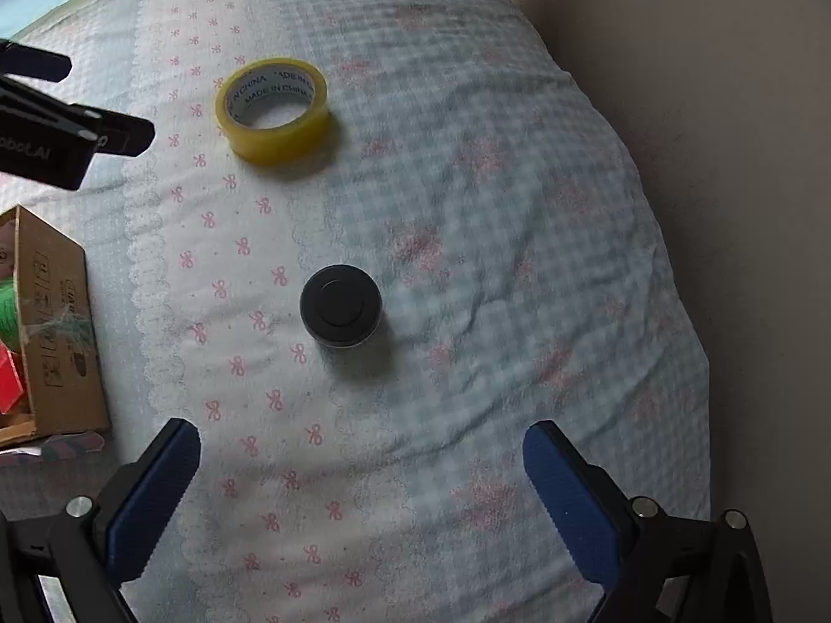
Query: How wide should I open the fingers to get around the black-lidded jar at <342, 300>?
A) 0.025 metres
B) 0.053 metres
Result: B
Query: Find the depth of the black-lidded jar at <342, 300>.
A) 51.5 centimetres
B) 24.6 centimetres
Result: B
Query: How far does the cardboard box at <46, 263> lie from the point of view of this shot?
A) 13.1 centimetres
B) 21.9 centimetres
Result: B
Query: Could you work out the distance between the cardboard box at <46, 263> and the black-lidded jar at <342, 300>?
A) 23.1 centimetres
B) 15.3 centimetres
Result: A
